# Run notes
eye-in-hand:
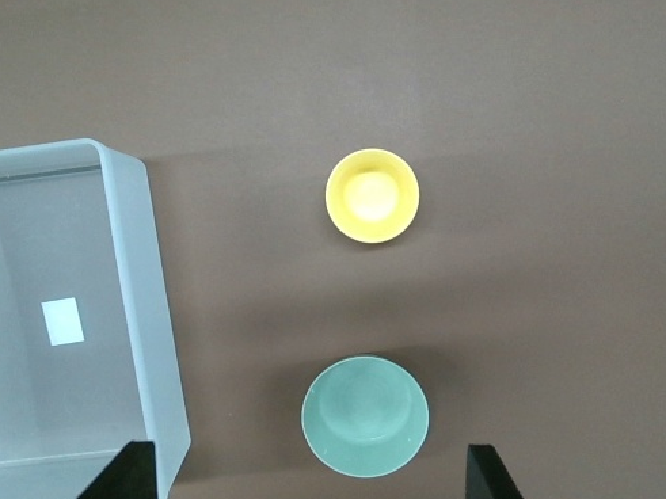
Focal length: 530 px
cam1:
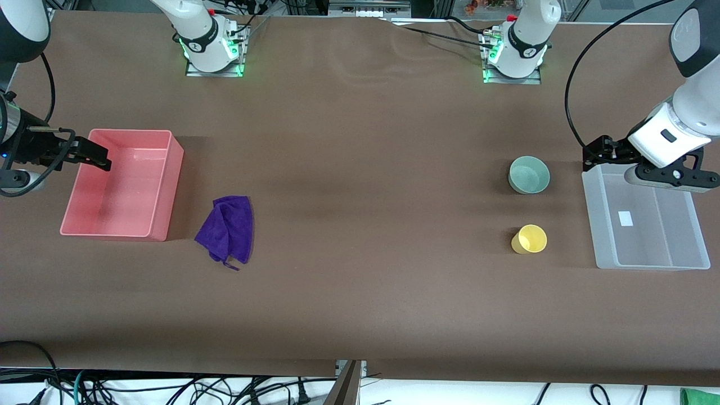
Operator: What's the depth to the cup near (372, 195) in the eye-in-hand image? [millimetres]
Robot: 503
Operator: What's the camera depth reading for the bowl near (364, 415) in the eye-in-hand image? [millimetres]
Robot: 544
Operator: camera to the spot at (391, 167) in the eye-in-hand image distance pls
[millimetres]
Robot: 491
